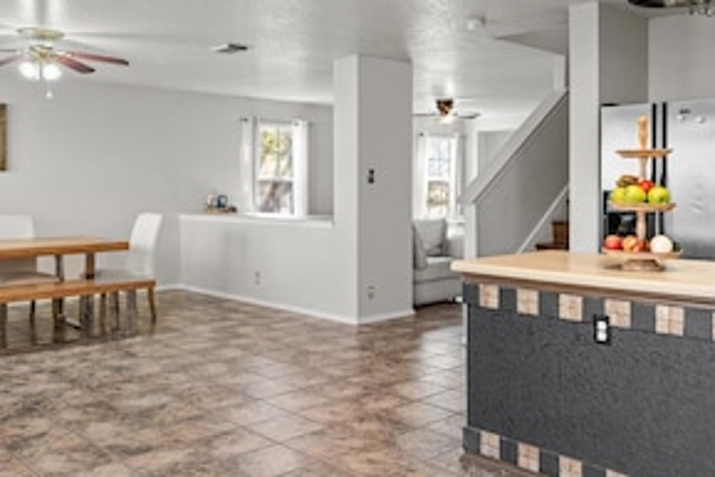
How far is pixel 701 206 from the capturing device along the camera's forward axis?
13.8ft

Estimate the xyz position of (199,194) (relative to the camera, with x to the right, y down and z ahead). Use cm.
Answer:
(-195, -57, 935)

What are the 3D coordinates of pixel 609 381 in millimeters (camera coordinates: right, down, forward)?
(942, 528, 2795)

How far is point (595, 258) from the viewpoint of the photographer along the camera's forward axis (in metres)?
3.48

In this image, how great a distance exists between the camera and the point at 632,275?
275 centimetres

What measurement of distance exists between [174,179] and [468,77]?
3755 millimetres

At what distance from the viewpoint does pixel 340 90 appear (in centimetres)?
680

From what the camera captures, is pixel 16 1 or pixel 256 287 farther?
pixel 256 287

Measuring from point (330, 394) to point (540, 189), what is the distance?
315 centimetres

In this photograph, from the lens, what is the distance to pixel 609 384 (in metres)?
2.80

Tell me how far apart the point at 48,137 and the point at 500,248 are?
497 cm

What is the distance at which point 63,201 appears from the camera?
324 inches

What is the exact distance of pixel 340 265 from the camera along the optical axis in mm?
6816

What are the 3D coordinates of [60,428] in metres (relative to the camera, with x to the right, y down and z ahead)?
(-1.49, 0.95, 3.91)

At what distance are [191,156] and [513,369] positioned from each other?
6.85 meters

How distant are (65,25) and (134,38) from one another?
0.57 meters

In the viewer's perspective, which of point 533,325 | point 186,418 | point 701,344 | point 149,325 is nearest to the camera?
point 701,344

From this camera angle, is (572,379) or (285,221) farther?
(285,221)

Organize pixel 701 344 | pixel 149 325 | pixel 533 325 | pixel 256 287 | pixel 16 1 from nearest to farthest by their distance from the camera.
1. pixel 701 344
2. pixel 533 325
3. pixel 16 1
4. pixel 149 325
5. pixel 256 287

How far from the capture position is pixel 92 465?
3392 millimetres

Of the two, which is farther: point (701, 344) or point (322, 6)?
point (322, 6)

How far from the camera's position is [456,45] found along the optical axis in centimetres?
604

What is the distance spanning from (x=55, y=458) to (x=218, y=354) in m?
2.09
